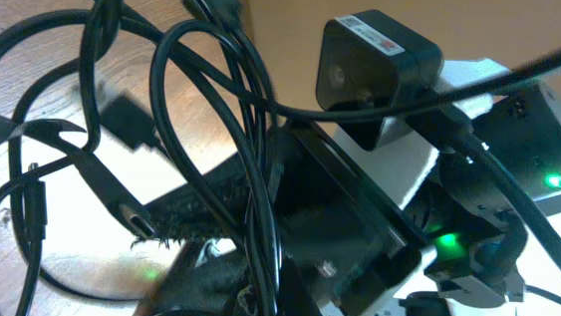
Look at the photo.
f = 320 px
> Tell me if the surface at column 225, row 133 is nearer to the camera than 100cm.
Yes.
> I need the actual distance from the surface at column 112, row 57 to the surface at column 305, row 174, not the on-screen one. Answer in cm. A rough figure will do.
It's about 33cm.
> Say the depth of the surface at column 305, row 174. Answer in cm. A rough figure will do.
The surface at column 305, row 174 sits about 15cm away.
